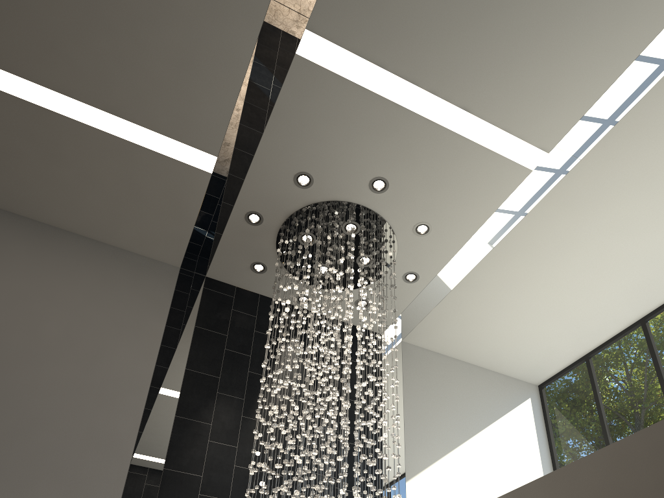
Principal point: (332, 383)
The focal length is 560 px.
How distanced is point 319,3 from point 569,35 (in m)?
1.85

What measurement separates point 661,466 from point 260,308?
176 inches

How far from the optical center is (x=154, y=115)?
15.7 ft

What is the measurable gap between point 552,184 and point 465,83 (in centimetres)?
136

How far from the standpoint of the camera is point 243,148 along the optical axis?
5031 millimetres

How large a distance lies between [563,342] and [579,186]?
2499 millimetres

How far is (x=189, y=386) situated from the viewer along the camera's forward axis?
5719 mm

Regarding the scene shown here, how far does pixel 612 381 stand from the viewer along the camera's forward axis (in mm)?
6955

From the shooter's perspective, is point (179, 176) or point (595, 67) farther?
point (179, 176)

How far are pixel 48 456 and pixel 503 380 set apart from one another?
5.77 meters

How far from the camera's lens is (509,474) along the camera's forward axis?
23.2 ft

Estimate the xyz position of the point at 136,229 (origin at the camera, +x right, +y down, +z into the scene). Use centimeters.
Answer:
(-207, -163, 591)

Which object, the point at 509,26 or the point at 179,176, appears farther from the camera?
the point at 179,176

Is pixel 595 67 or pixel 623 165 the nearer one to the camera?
pixel 595 67

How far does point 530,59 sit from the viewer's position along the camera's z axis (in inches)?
168

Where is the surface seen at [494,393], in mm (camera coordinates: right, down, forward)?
(2226, 136, 7662)

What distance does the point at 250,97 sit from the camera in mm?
4626

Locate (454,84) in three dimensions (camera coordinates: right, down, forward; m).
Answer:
(0.98, -2.38, 4.46)

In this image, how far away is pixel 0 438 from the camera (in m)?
4.73

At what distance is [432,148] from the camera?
16.3 ft

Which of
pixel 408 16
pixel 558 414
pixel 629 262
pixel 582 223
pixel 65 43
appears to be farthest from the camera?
pixel 558 414

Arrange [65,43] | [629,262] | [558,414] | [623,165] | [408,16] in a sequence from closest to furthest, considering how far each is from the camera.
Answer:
1. [408,16]
2. [65,43]
3. [623,165]
4. [629,262]
5. [558,414]

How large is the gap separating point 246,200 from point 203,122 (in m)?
0.87
